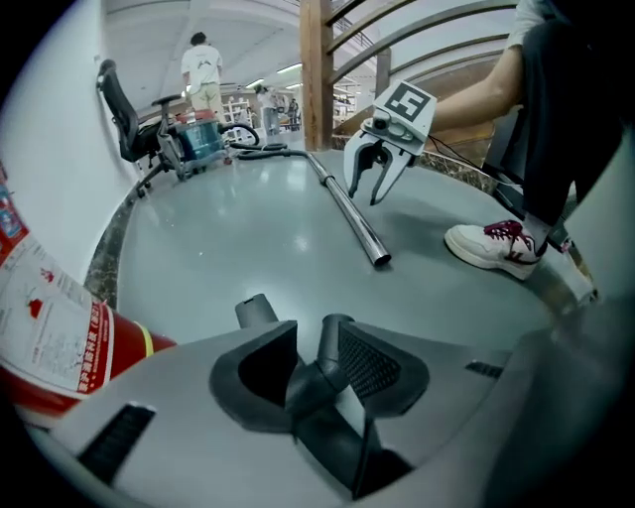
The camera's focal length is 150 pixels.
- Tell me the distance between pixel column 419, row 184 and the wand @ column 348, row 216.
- 0.476 meters
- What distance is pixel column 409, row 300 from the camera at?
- 0.205 meters
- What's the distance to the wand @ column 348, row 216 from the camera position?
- 0.332 meters
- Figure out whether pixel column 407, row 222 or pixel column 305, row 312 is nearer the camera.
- pixel column 305, row 312
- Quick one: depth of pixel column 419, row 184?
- 0.543 meters
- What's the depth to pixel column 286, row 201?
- 0.427 meters
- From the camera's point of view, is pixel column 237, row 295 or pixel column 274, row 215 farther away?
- pixel column 274, row 215
